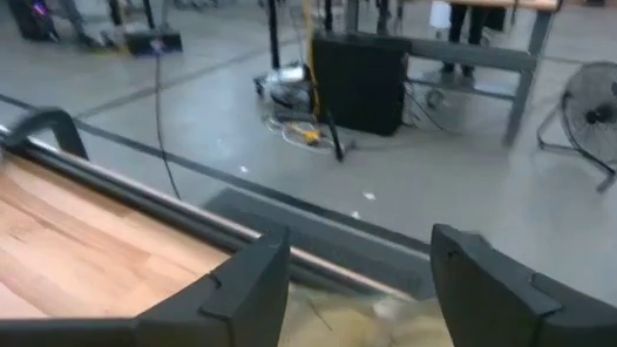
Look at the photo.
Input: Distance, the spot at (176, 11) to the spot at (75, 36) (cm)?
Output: 185
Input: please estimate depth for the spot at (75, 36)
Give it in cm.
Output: 467
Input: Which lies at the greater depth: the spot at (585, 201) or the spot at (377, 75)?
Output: spot at (377, 75)
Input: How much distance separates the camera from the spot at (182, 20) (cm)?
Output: 563
